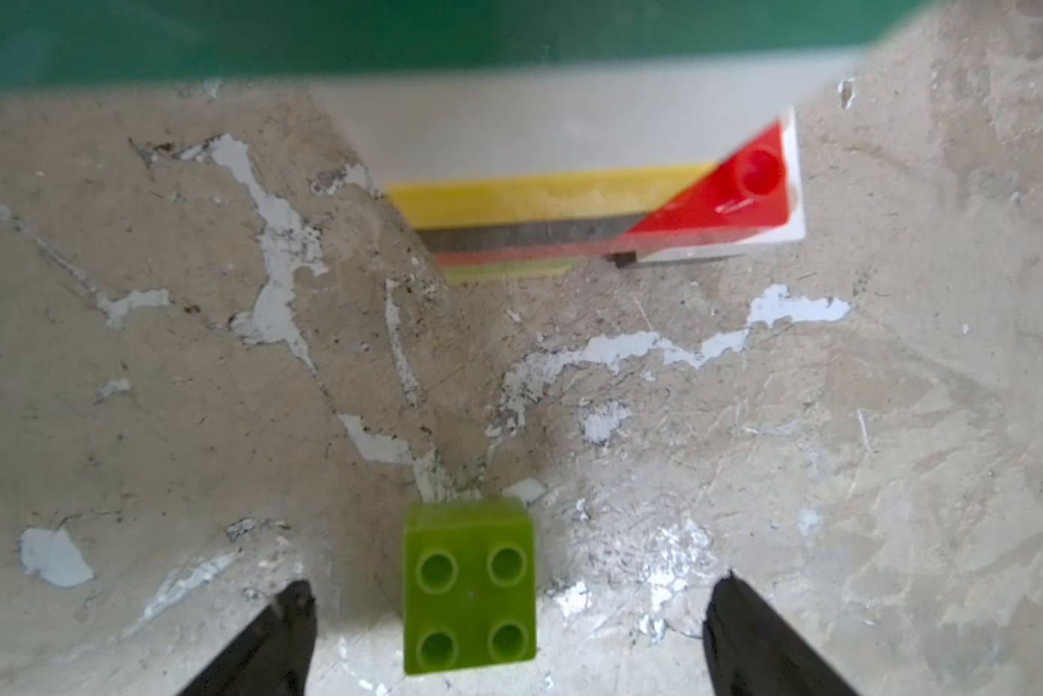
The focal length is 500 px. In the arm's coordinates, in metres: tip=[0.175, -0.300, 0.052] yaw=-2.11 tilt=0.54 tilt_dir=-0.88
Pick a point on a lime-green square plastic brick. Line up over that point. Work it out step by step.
Lime-green square plastic brick: pixel (469, 598)
Going straight down, the gripper lands at: (502, 548)
Gap right in the image ≈ -0.007 m
Gap up in the image ≈ -0.010 m
Image right, in the arm's axes = (cos(yaw), sin(yaw)) = (cos(-2.11), sin(-2.11)) = (-0.513, -0.858)
Image up, in the arm's axes = (-sin(yaw), cos(yaw)) = (0.858, -0.513)
Move = gap right * image right + gap up * image up = -0.007 * (-0.513, -0.858) + (-0.010) * (0.858, -0.513) = (-0.005, 0.011) m
Goal = tip + move = (0.175, -0.300) + (-0.005, 0.011) = (0.170, -0.289) m
Distance to move = sqrt((-0.005)^2 + 0.011^2) = 0.012 m
Lined up before moving (within 0.02 m)? 0.012 < 0.02, so yes
